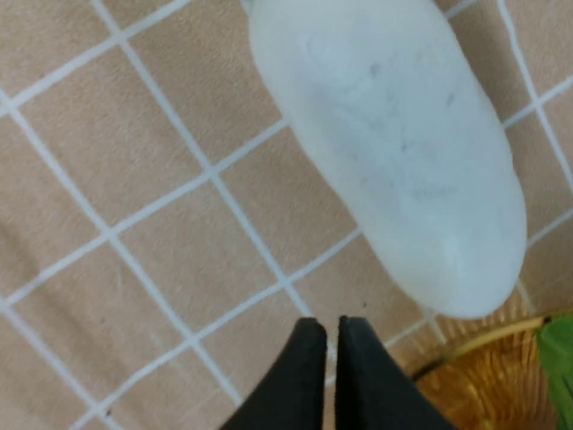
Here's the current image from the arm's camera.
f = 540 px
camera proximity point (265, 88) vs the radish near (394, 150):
radish near (394, 150)
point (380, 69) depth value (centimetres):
14
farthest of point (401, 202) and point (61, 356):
point (61, 356)
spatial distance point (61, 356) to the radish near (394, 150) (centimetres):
13
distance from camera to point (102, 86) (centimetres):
17
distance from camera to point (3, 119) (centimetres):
17
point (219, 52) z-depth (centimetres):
17
